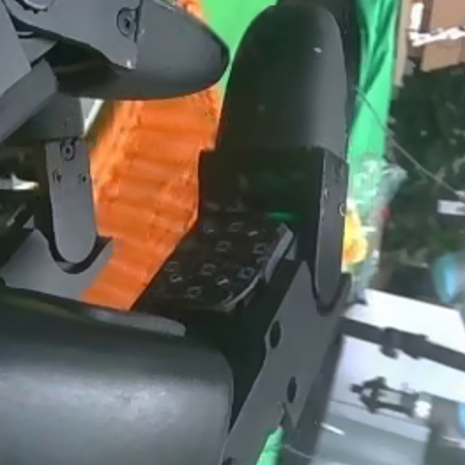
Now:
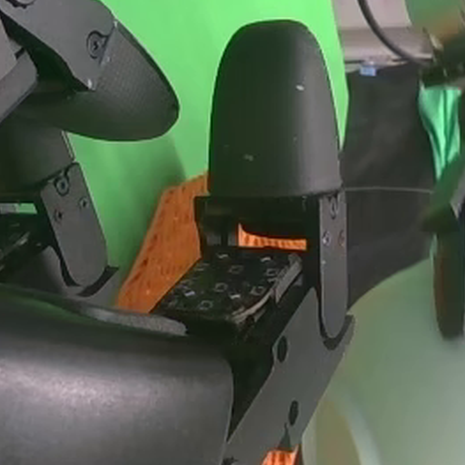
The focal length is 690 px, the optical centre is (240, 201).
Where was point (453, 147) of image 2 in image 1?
[382, 46]
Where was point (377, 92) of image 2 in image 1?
out of view
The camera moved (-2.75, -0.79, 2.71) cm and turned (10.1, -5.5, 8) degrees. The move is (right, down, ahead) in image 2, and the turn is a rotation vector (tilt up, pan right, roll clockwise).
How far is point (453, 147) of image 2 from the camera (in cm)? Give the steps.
In image 1: (382, 46)
Lens distortion: small
Corrected for the turn = (382, 46) rotated by (-10.1, 5.5, -8) degrees = (433, 145)
Shift in x = 433 - 453 = -20 px
Pixels from centre = 433 - 240 = 193 px
Depth = (focal length * move right - pixels from centre * move ahead) / shift = (690 * (-2.75) - 193 * 2.71) / (-20) = (-1897.5 - 523.03) / (-20) = -2420.53 / (-20) = 121.0 cm
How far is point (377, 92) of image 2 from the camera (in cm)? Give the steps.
In image 1: out of view, so can't triangulate
Depth: about 129.7 cm
